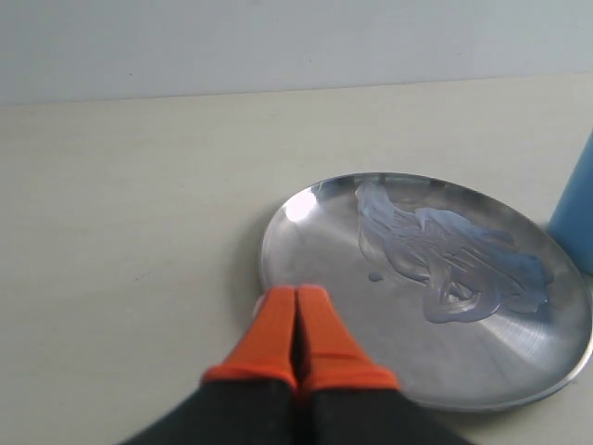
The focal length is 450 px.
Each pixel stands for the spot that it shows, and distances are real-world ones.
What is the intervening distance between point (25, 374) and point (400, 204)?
334mm

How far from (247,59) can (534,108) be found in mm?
418

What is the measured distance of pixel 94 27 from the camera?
0.571 metres

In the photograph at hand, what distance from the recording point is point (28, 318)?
0.321 meters

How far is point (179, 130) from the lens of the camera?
0.566 metres

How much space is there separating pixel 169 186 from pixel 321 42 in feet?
1.090

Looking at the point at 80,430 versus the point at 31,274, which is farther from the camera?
the point at 31,274

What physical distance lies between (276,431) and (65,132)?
1.864 ft

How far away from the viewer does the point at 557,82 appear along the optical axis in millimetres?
758

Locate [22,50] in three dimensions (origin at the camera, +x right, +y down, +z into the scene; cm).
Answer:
(-33.3, -18.5, 56.4)

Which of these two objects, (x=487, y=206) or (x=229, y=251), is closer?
(x=229, y=251)

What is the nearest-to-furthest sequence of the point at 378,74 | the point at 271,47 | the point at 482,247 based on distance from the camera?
the point at 482,247 → the point at 271,47 → the point at 378,74

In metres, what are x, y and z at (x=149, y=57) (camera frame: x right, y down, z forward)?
(-0.193, -0.191, 0.609)

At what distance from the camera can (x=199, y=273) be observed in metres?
0.364

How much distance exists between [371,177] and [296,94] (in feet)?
0.857

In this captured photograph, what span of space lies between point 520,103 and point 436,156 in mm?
236

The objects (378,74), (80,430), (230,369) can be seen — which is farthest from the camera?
(378,74)

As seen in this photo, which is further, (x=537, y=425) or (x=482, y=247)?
(x=482, y=247)

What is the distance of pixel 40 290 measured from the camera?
1.124ft

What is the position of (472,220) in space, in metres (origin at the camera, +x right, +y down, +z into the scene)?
(0.167, 0.017, 0.433)

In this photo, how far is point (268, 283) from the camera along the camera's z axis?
1.128ft

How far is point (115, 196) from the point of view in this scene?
44.6 cm

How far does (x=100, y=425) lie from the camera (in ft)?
0.861
